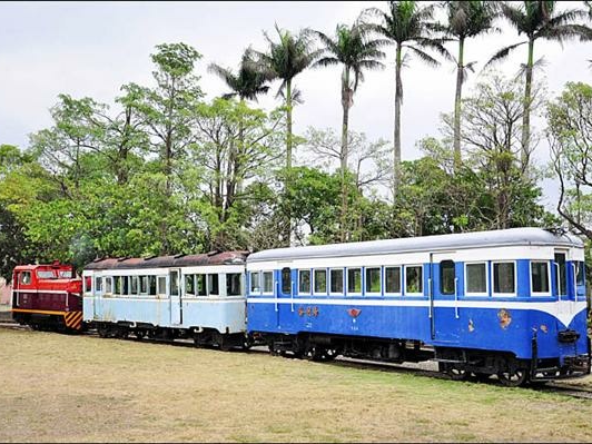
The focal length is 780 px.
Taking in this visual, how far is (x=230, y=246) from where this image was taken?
3147 cm

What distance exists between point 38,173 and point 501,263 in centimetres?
2645

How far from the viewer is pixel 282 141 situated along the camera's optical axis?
108 feet

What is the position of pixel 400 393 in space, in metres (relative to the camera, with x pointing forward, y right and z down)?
(13.09, 1.75, 2.89)

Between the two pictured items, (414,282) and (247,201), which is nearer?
(414,282)

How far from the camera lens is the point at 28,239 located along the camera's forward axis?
123 ft

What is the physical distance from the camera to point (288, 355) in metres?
21.0

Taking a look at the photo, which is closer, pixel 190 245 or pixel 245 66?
pixel 190 245

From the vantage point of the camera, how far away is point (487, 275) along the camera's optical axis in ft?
48.4

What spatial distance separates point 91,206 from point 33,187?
12.4ft

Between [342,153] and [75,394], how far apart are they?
25129mm

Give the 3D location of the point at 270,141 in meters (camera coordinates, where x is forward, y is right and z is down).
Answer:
(32.64, -1.05, -3.36)

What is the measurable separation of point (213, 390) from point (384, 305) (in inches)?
205

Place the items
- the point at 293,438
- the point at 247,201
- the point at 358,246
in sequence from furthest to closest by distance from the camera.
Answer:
the point at 247,201 > the point at 358,246 > the point at 293,438

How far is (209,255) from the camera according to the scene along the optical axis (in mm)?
23011

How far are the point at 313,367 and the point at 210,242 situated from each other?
14.7m

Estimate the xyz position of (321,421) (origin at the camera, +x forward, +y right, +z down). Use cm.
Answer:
(1029, 33, 264)

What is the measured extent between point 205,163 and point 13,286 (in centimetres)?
943

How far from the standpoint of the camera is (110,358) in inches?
713

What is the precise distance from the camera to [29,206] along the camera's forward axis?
3352 cm

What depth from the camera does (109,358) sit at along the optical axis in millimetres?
18091

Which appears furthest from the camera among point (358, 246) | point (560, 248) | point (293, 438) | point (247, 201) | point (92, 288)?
point (247, 201)
